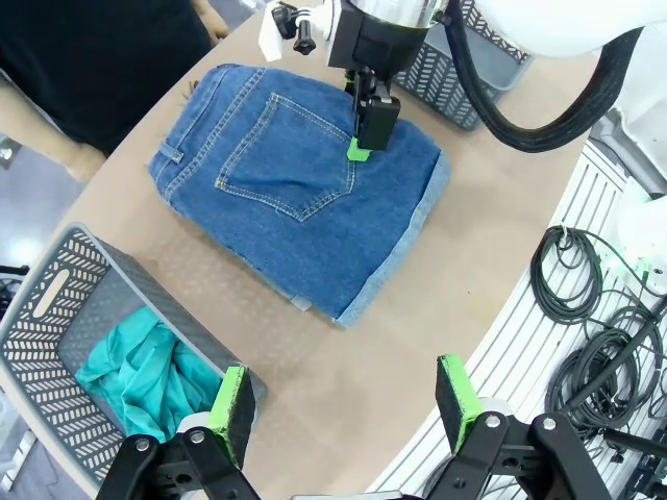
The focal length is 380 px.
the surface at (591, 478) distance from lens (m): 0.064
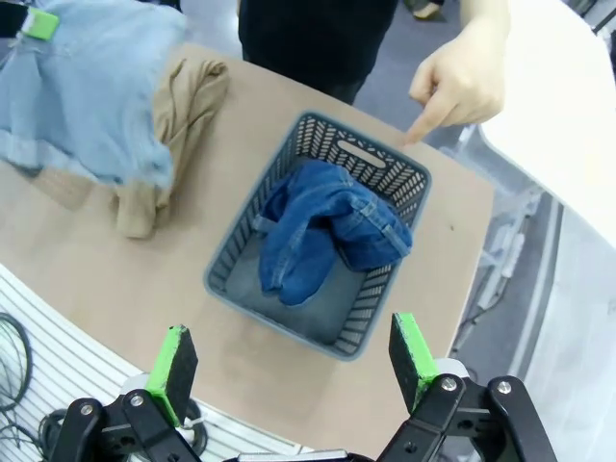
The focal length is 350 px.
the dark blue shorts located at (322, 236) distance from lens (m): 0.482
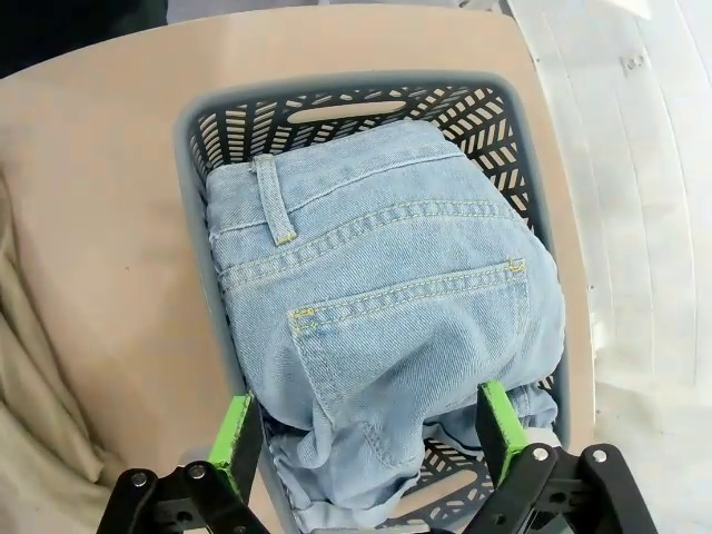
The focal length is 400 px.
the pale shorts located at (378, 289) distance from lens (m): 0.183
